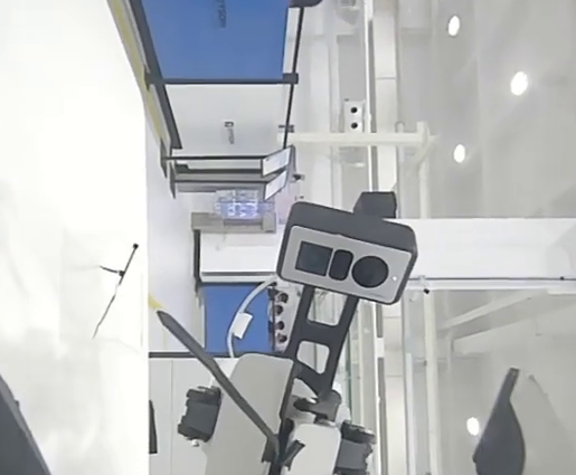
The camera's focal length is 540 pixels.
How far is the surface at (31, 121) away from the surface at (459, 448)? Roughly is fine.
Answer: 5.98 m.
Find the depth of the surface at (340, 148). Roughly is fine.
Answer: 6.26 m.
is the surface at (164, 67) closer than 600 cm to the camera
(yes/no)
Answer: Yes.
